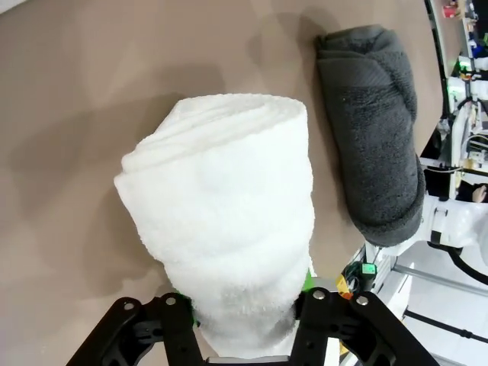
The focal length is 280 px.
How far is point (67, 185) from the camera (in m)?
0.114
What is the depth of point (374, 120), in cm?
18.4
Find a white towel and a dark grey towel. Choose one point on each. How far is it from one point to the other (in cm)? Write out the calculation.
White towel: at (214, 188), depth: about 8.5 cm
Dark grey towel: at (364, 72), depth: about 16.6 cm
Difference across the image: about 12.2 cm
Depth difference = 16.6 - 8.5 = 8.1 cm
Straight-line distance = sqrt(difference across the image^2 + depth difference^2) = sqrt(12.2^2 + 8.1^2) = 14.6 cm
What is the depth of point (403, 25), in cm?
34.2
